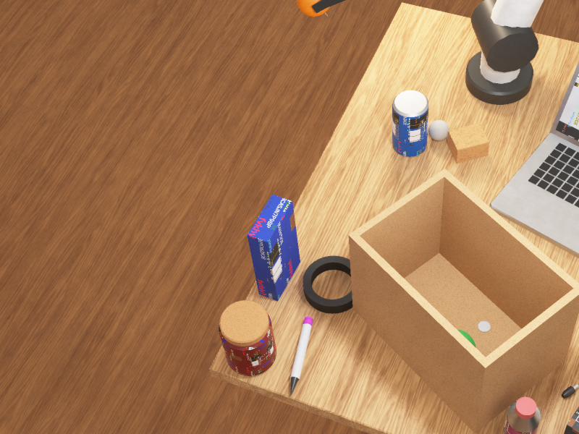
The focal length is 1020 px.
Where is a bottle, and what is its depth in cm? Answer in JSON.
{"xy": [522, 417], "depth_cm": 150.9}
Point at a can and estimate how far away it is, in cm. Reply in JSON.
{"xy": [410, 123], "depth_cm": 185.2}
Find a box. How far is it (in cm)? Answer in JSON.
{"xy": [274, 247], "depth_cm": 166.1}
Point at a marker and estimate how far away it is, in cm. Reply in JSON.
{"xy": [300, 352], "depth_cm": 168.8}
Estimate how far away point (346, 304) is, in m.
1.730
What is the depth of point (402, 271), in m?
1.749
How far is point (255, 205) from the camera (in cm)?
288.3
